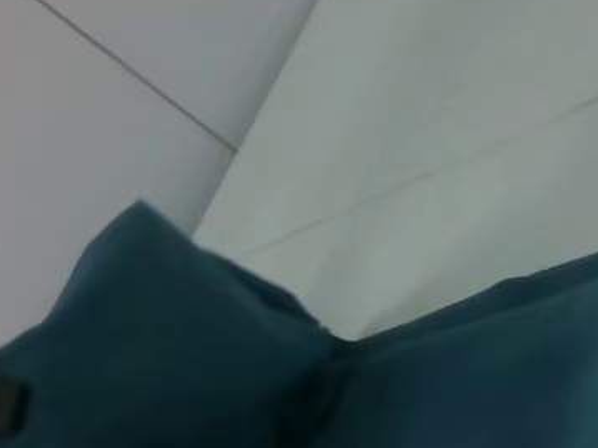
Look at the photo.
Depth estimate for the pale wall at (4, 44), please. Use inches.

40.7 inches.

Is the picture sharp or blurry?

Rather blurry

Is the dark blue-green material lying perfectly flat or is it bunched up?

It is bunched up, with raised and uneven edges.

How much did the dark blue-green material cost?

Can't tell from the photo

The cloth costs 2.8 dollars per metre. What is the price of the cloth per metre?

2.8 dollars

